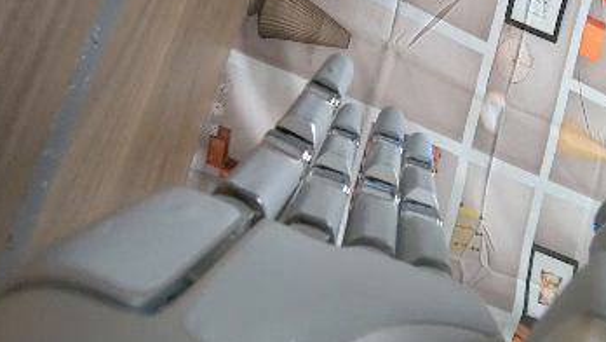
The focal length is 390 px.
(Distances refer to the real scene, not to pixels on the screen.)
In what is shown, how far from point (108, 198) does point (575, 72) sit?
0.62m

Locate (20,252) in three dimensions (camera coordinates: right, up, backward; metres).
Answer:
(-0.146, -0.040, -0.257)

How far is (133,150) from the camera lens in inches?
13.63

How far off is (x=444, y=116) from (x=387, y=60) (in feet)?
0.36

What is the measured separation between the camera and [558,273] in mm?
528

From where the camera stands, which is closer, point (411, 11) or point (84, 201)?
point (84, 201)

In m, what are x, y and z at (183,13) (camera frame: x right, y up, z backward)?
(-0.092, 0.121, -0.352)

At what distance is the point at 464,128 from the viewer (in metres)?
0.52

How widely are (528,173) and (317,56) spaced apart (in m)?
0.35

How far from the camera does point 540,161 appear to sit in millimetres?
525

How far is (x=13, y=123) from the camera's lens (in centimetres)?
21.8

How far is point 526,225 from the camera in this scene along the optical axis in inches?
20.72

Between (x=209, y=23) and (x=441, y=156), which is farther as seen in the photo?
(x=441, y=156)

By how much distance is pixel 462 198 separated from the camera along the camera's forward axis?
1.719ft

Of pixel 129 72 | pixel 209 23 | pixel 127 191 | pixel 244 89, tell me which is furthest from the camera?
pixel 244 89

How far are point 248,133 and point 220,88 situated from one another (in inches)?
2.41

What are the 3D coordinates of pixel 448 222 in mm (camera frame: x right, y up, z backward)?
(208, -68, -523)

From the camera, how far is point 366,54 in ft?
1.72

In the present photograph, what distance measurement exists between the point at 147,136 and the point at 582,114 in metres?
0.59

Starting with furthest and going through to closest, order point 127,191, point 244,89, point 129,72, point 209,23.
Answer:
point 244,89
point 209,23
point 127,191
point 129,72

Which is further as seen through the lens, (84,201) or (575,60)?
(575,60)

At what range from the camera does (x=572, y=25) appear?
1.724ft

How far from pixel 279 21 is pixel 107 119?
289 millimetres
